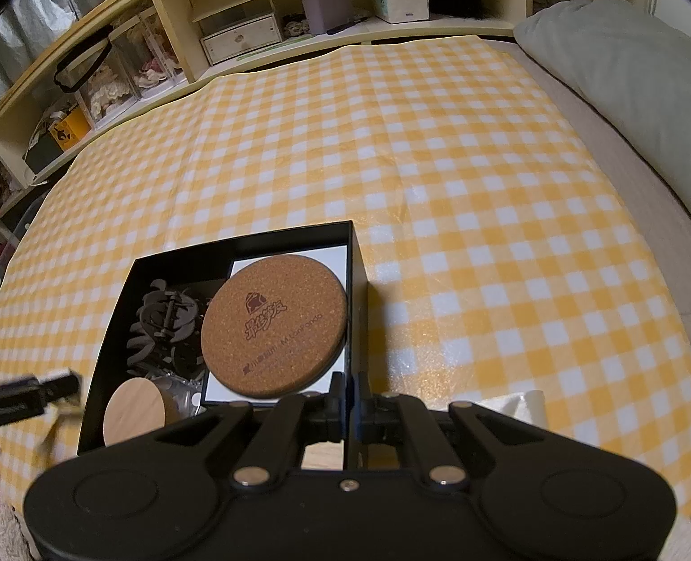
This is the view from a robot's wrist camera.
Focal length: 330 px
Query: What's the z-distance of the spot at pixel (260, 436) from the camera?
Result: roughly 6.8 cm
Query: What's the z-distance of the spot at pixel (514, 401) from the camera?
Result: roughly 17.5 cm
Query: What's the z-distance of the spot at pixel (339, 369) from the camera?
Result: roughly 17.3 cm
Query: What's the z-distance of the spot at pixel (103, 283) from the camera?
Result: roughly 33.2 cm
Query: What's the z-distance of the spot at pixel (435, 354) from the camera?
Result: roughly 21.6 cm
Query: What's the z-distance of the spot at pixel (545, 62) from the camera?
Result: roughly 38.4 cm
